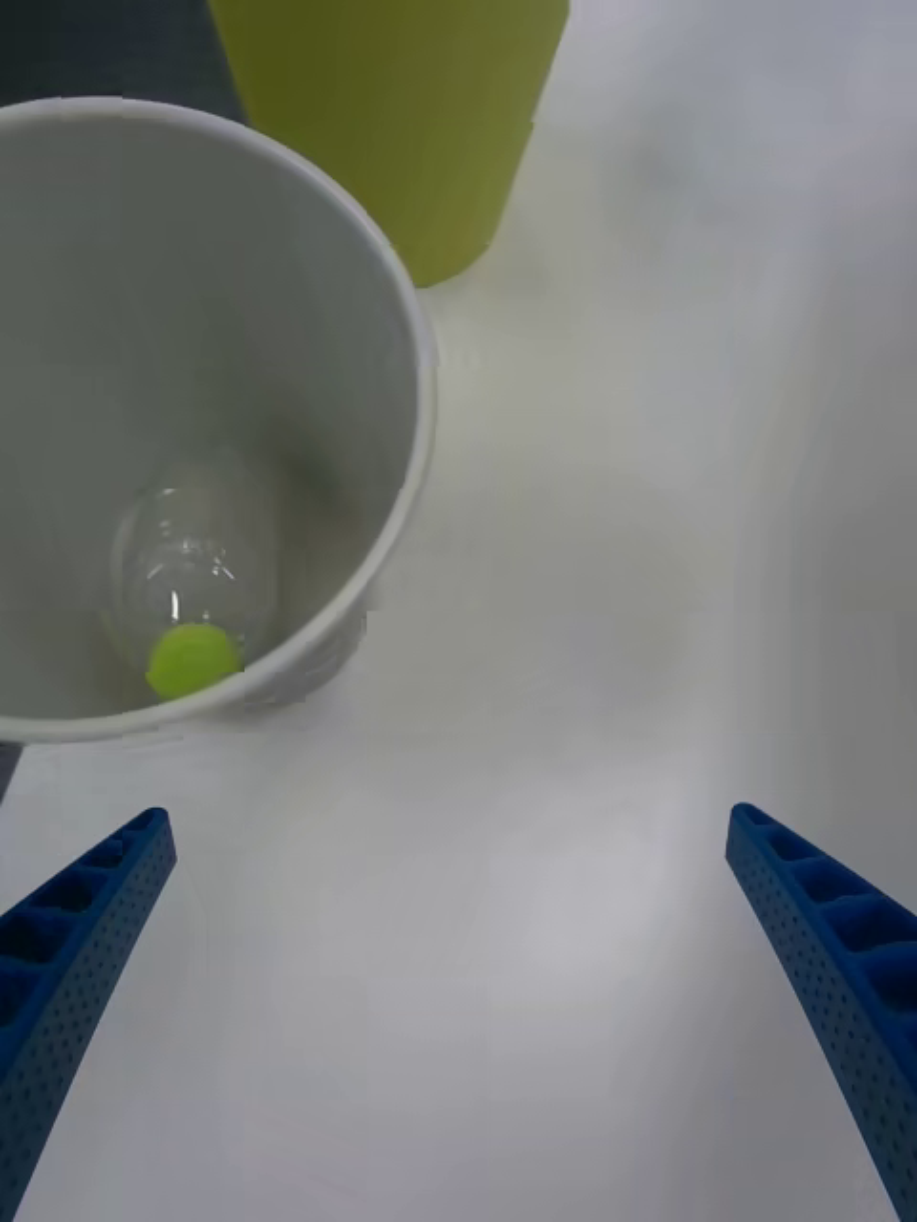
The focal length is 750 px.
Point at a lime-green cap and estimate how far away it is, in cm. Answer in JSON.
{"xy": [182, 659], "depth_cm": 26.3}
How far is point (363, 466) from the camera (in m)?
0.36
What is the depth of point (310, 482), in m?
0.44
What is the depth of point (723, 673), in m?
0.45
